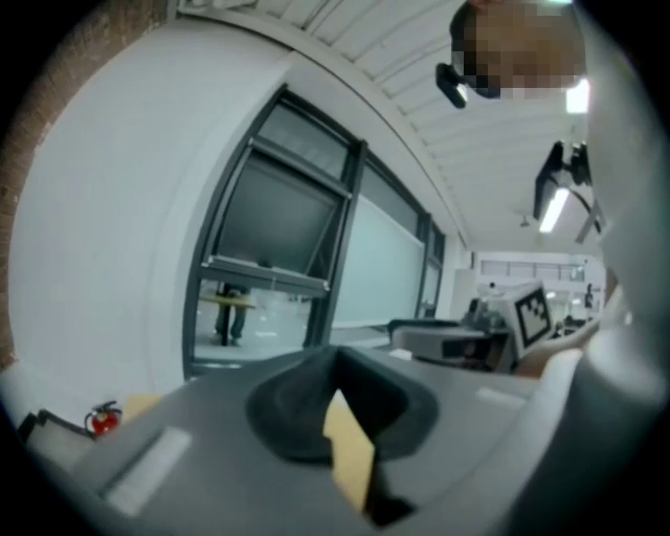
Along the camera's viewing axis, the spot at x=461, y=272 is 226 cm out.
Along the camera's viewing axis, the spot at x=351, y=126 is 119 cm out.
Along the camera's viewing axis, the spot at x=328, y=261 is 121 cm out.
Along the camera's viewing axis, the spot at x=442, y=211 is 209 cm out.
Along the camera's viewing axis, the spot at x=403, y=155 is 139 cm out.
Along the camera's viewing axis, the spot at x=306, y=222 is 124 cm out.
